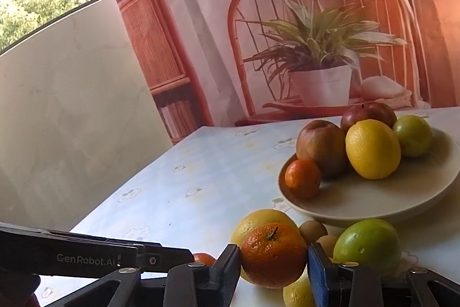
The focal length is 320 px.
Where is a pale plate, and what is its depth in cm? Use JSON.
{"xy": [345, 200], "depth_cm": 30.6}
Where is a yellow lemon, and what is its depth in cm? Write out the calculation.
Position in the image: (373, 150)
Edge pixels: (359, 121), (385, 177)
Size in the image = √((385 − 359)² + (177 − 121)²) = 62 px
Physical size ≈ 6.1 cm
Depth = focal length × physical size ÷ size in the image = 320 × 6.1 ÷ 62 = 31.5 cm
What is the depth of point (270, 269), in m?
0.132
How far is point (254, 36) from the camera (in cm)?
63.9
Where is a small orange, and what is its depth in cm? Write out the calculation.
Position in the image: (303, 173)
Edge pixels: (301, 198), (303, 159)
Size in the image = √((303 − 301)² + (198 − 159)²) = 39 px
Physical size ≈ 3.9 cm
Depth = focal length × physical size ÷ size in the image = 320 × 3.9 ÷ 39 = 32.0 cm
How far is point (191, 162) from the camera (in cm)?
54.3
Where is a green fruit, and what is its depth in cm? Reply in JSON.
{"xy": [369, 242], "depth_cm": 19.4}
